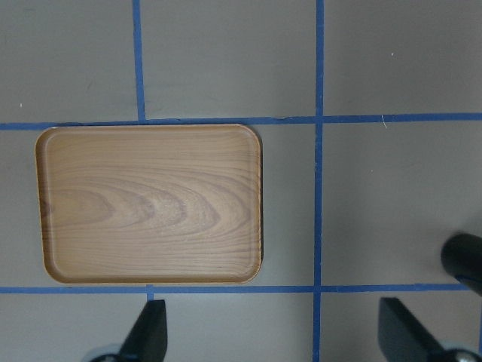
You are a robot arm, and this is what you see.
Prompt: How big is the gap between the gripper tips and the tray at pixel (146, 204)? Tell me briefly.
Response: Close to 14.5 inches.

